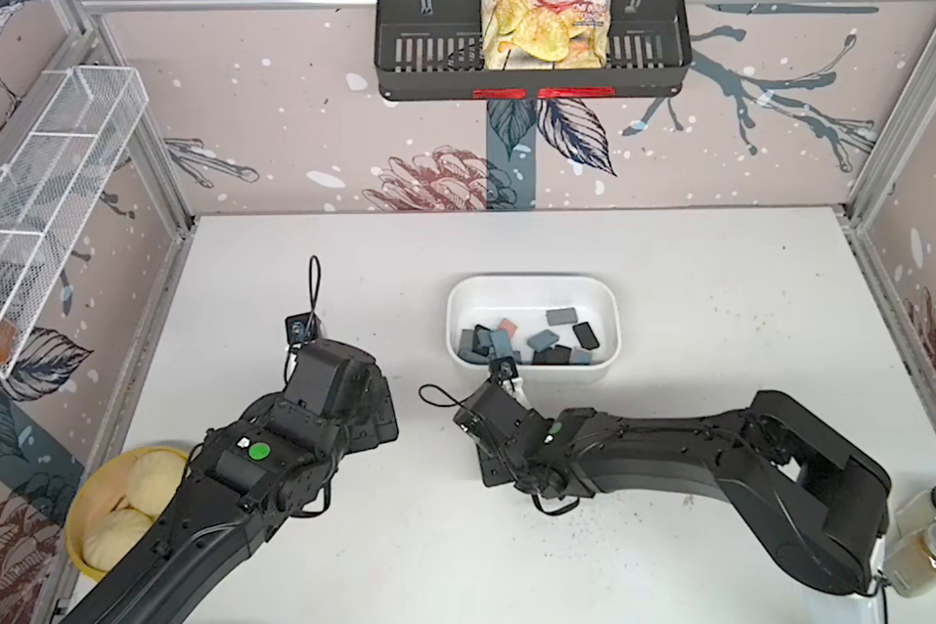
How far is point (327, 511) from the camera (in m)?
0.68
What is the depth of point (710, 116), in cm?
116.5
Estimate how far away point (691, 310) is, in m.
1.08
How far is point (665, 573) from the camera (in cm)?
85.0
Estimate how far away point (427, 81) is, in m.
0.94
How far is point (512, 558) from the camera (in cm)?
86.3
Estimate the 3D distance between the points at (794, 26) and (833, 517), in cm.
79.3
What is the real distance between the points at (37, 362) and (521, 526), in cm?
64.4
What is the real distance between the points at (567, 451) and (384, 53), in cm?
57.9
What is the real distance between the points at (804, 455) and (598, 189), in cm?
75.8
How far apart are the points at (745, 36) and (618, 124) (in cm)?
22.9
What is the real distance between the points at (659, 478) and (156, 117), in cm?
96.0
